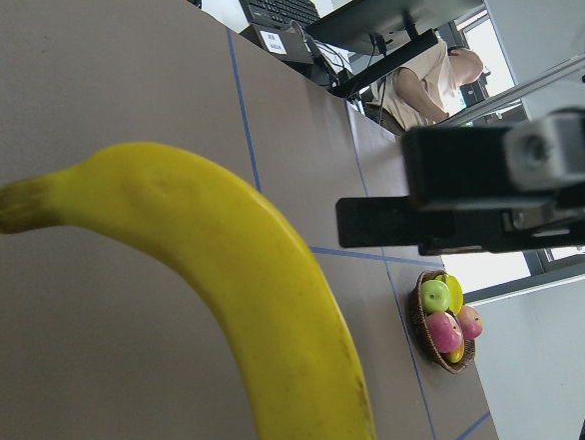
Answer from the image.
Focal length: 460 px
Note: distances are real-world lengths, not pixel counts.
line length the spot at (0, 270) to the spot at (461, 416): 98.7 cm
estimated depth of the spot at (0, 270): 37.5 cm
far object the spot at (102, 175) vs the spot at (199, 417): the spot at (199, 417)
the spot at (133, 127) z distance from camera: 54.6 cm
the spot at (461, 416) distance to camera: 103.6 cm
